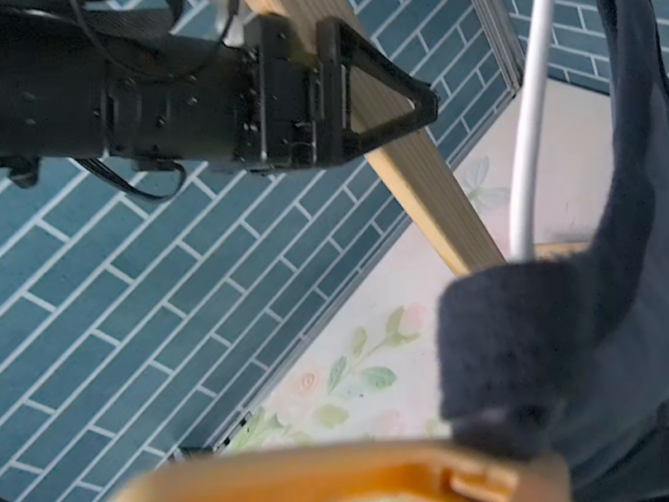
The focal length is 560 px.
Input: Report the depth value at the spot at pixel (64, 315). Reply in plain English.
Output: The spot at pixel (64, 315) is at a depth of 694 millimeters.
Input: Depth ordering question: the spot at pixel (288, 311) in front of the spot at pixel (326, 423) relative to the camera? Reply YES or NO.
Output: NO
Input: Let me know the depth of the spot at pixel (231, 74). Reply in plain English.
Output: The camera is separated from the spot at pixel (231, 74) by 266 millimeters.
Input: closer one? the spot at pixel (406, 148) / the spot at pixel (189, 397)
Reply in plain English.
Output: When the spot at pixel (406, 148) and the spot at pixel (189, 397) are compared by distance to the camera, the closer is the spot at pixel (406, 148).
